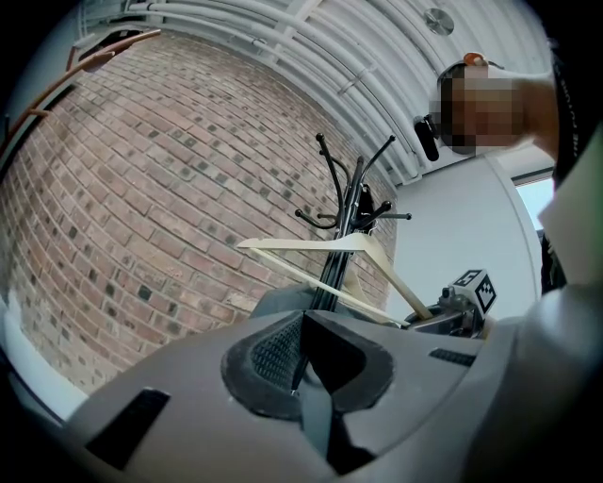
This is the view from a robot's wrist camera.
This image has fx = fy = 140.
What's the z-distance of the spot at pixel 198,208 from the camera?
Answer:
41.3 cm.
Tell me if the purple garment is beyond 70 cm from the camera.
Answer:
Not visible.
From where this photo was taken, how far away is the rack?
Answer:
35.8 cm.
